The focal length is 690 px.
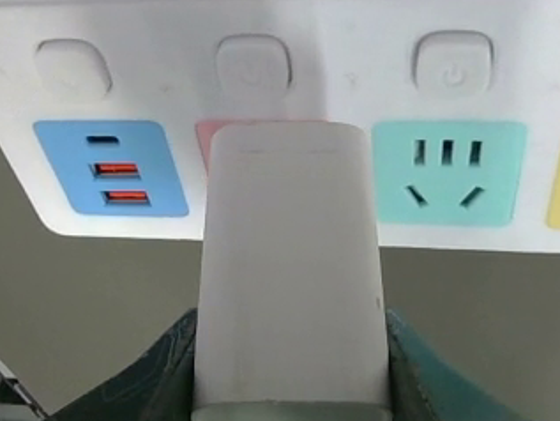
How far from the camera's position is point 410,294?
249 mm

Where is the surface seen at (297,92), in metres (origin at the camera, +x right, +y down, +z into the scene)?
(0.004, -0.026, 0.152)

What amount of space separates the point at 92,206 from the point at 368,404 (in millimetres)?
114

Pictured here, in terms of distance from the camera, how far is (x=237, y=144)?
0.445 ft

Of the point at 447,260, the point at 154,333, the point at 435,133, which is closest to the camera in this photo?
the point at 435,133

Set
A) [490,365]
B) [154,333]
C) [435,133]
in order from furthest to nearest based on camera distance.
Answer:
1. [154,333]
2. [490,365]
3. [435,133]

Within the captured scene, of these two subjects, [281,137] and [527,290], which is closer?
[281,137]

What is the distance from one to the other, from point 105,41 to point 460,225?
0.096 metres

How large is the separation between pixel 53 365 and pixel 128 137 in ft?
0.669

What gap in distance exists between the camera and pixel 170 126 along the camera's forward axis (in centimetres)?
16.5

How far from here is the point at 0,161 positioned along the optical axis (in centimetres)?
23.0

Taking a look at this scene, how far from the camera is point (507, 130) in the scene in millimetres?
152

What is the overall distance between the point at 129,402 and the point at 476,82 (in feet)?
0.307

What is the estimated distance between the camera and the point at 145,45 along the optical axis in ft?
0.488

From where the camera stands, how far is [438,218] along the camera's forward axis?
17.5cm

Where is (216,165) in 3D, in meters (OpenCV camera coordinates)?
(-0.012, -0.009, 0.134)

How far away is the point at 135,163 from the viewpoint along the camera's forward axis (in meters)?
0.175

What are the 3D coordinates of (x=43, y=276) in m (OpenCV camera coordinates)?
(-0.096, 0.027, 0.278)

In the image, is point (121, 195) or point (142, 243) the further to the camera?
point (142, 243)

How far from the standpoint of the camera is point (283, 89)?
0.499ft

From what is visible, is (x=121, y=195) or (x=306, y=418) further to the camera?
(x=121, y=195)

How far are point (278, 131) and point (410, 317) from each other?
143mm

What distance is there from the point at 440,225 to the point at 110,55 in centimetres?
9.0
